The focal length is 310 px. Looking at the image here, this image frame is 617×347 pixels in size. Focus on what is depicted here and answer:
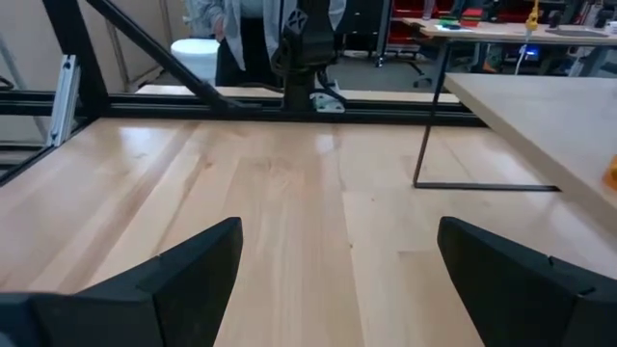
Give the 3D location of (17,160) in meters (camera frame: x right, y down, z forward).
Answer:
(-0.407, -0.020, 0.429)

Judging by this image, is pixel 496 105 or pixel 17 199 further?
pixel 17 199

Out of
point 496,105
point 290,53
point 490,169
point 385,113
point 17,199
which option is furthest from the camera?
point 385,113

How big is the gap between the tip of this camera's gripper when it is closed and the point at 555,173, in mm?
148

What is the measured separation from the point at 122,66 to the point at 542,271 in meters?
3.297

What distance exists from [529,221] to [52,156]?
0.629m

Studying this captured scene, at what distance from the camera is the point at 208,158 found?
44.7 centimetres

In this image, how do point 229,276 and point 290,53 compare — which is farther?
point 290,53

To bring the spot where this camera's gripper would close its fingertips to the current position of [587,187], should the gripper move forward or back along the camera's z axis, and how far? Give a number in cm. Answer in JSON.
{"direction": "forward", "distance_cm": 4.8}

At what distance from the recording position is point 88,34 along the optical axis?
0.490 m

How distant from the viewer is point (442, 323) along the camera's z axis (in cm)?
24.7

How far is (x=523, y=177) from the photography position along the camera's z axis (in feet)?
1.417

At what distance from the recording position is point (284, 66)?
51.1 centimetres

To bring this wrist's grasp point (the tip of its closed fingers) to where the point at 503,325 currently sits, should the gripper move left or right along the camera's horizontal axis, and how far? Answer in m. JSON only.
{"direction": "right", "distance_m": 0.037}

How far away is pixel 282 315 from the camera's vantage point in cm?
24.9

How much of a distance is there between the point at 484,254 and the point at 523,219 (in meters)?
0.342

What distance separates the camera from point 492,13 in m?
2.411

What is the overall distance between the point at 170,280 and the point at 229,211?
0.973ft

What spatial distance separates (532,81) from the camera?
316mm

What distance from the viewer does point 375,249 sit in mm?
311

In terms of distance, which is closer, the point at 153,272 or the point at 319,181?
the point at 153,272

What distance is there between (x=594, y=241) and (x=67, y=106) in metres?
0.725

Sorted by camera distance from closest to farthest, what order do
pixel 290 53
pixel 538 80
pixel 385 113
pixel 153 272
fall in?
pixel 153 272
pixel 538 80
pixel 290 53
pixel 385 113

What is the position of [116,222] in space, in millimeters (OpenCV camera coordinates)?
(-208, 51, 331)

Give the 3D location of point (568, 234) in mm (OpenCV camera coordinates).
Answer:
(283, 66, 338)

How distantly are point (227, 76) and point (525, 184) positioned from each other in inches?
45.73

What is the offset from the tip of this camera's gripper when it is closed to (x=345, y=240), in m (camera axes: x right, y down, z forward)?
(0.026, 0.049, 0.211)
